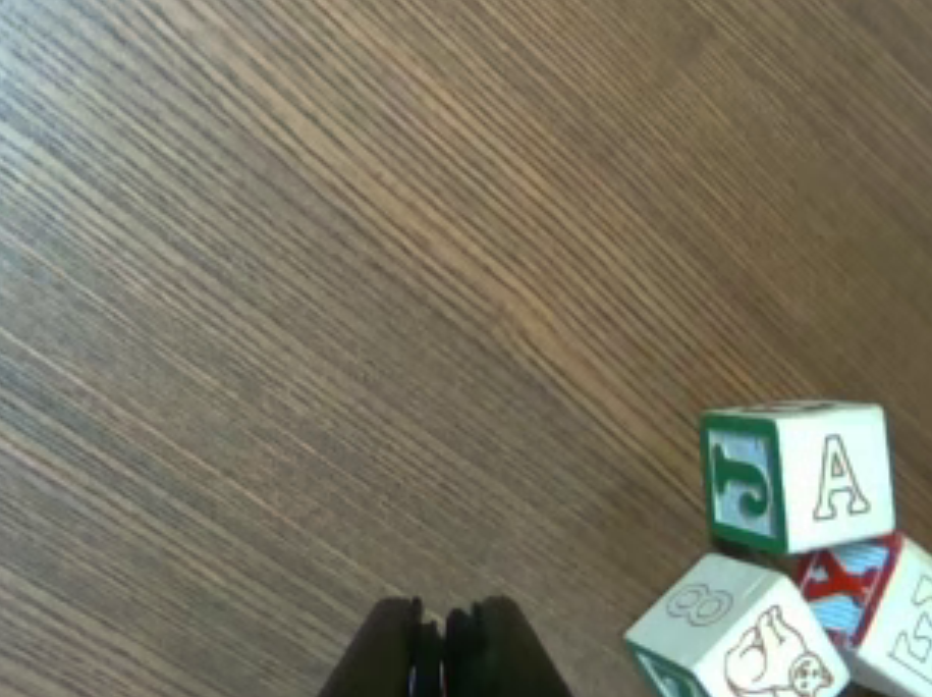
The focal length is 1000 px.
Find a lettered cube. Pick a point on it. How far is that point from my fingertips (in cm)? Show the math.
Where the fingertips would meet: pixel (447, 650), depth: about 9.5 cm
Lettered cube: pixel (799, 453), depth: about 21.5 cm
Ahead = object depth - fingertip depth = 21.5 - 9.5 = 12.0 cm
Right of the fingertips: about 7.5 cm
Down from the fingertips: about 0.0 cm
Straight-line distance = sqrt(ahead^2 + right^2 + down^2) = sqrt(12.0^2 + 7.5^2 + 0.0^2) = 14.2 cm
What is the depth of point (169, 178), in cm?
20.2
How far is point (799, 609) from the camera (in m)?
0.211
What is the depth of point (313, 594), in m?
0.206
